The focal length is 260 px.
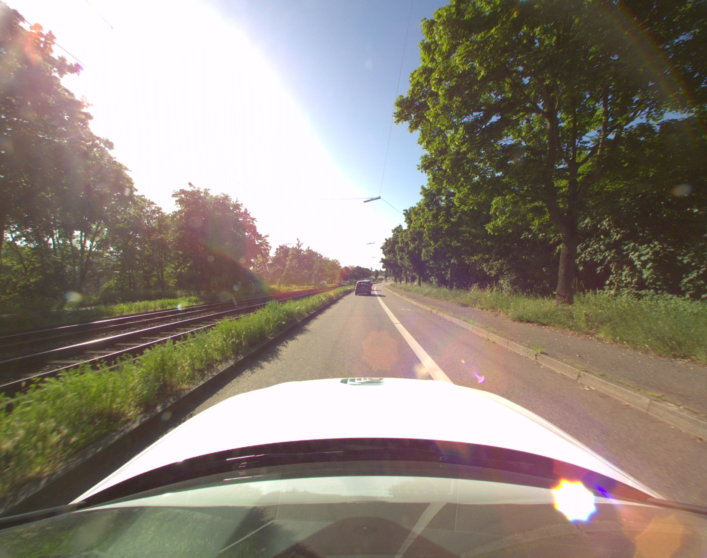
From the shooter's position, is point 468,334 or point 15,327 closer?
point 468,334

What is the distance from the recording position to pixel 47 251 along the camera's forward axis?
20977 millimetres

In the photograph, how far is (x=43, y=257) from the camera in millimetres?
20553

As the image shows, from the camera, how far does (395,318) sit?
10457mm

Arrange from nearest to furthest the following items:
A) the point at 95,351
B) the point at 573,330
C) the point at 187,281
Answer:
the point at 95,351 → the point at 573,330 → the point at 187,281

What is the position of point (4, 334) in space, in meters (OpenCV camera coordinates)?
(-9.68, 1.56, 7.23)

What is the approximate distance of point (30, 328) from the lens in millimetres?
7852

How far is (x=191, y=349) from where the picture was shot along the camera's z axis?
4.30 m

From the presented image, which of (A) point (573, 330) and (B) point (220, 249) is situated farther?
(B) point (220, 249)

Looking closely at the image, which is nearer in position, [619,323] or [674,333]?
[674,333]

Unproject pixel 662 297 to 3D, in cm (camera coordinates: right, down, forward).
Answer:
(1048, 70, 913)

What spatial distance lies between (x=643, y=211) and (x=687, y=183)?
1260mm

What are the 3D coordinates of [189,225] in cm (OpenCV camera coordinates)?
(-1717, -523, 2698)

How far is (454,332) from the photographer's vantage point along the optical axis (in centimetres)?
768

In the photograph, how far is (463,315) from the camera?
33.0 feet

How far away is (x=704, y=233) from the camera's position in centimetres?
688

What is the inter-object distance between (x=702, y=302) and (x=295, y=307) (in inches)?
463

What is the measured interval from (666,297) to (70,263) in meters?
36.2

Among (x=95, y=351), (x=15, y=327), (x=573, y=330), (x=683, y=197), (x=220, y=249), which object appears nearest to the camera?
(x=95, y=351)

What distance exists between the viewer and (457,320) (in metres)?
9.53

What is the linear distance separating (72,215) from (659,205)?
1029 inches

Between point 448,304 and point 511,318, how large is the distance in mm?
5998

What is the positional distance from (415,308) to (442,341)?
7762 millimetres
